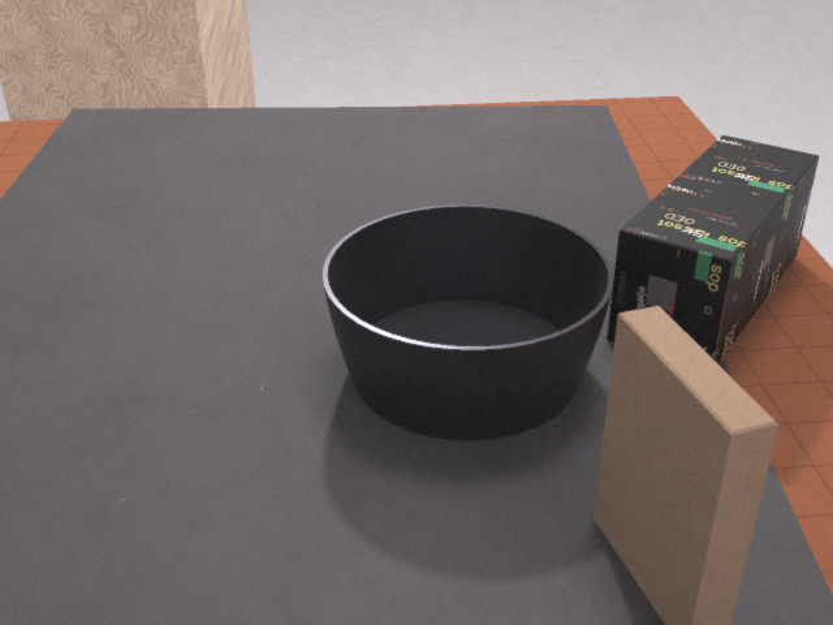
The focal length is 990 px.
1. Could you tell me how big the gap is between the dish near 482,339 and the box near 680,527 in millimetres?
47
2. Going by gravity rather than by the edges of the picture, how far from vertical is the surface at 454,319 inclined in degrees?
90
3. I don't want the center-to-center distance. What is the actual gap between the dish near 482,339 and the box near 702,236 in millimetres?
10
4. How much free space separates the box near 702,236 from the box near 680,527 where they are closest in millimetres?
105
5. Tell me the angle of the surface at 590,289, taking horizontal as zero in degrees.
80
